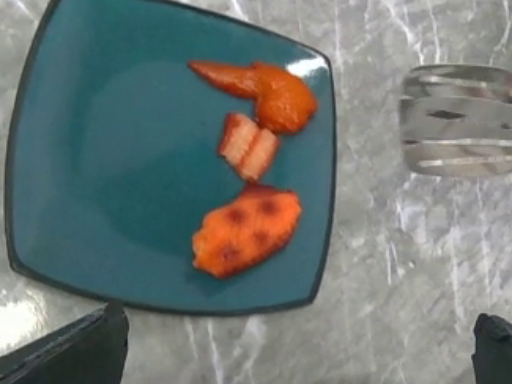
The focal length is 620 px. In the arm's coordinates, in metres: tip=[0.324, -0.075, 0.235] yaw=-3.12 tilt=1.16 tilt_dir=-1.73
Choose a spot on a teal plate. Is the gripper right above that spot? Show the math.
Teal plate: pixel (115, 170)
Spot straight below the gripper: (161, 370)
Error right in the image ≈ -0.036 m
Error up in the image ≈ 0.108 m
Image right, in the arm's axes = (cos(yaw), sin(yaw)) = (cos(-3.12), sin(-3.12)) = (-1.000, -0.022)
Image up, in the arm's axes = (-sin(yaw), cos(yaw)) = (0.022, -1.000)
Move = error right * image right + error up * image up = -0.036 * (-1.000, -0.022) + 0.108 * (0.022, -1.000) = (0.038, -0.107) m
Goal = tip + move = (0.324, -0.075) + (0.038, -0.107) = (0.362, -0.182) m
Distance to move = sqrt(0.038^2 + (-0.107)^2) = 0.114 m
Lined up (within 0.02 m)? 0.114 >= 0.02, so no
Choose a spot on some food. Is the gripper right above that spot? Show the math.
Food: pixel (246, 232)
Spot straight below the gripper: (161, 370)
Error right in the image ≈ 0.038 m
Error up in the image ≈ 0.077 m
Image right, in the arm's axes = (cos(yaw), sin(yaw)) = (cos(-3.12), sin(-3.12)) = (-1.000, -0.022)
Image up, in the arm's axes = (-sin(yaw), cos(yaw)) = (0.022, -1.000)
Move = error right * image right + error up * image up = 0.038 * (-1.000, -0.022) + 0.077 * (0.022, -1.000) = (-0.036, -0.078) m
Goal = tip + move = (0.324, -0.075) + (-0.036, -0.078) = (0.288, -0.153) m
Distance to move = sqrt((-0.036)^2 + (-0.078)^2) = 0.086 m
Lined up (within 0.02 m)? 0.086 >= 0.02, so no
